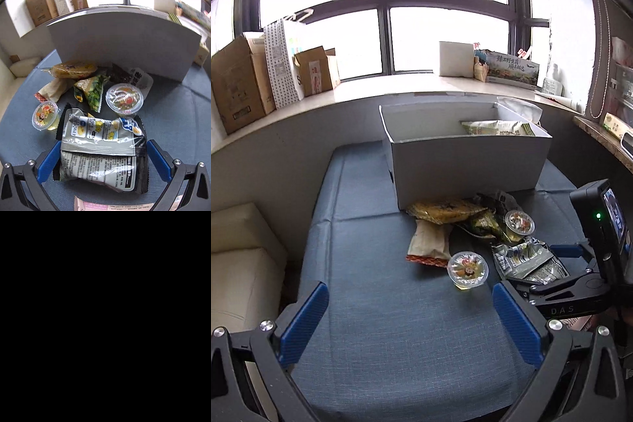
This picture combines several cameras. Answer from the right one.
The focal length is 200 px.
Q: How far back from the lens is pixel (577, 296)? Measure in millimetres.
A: Close to 123 millimetres.
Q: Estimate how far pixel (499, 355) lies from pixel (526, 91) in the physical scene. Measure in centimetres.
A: ~93.2 centimetres
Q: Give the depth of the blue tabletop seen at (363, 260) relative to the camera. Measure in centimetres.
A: The blue tabletop seen at (363, 260) sits about 25.8 centimetres away.
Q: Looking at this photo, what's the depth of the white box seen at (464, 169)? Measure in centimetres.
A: Looks like 29.7 centimetres.
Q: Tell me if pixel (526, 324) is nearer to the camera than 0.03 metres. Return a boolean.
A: false
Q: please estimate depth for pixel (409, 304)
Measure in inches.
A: 8.5 inches or so.
